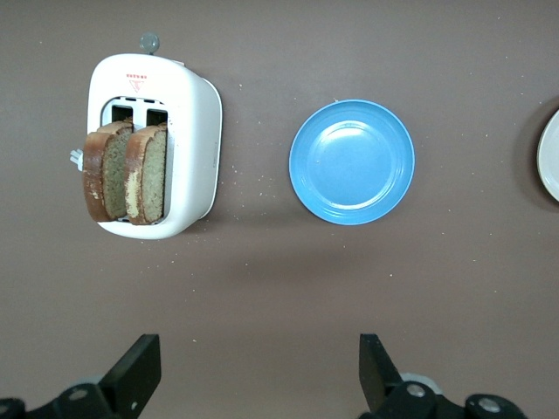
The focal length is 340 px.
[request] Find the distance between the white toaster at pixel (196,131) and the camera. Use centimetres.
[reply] 41.1 centimetres
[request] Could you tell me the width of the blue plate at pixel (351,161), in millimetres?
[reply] 198 millimetres
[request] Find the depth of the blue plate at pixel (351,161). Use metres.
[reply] 0.553 metres
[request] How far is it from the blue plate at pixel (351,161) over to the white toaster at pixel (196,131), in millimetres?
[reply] 259 millimetres
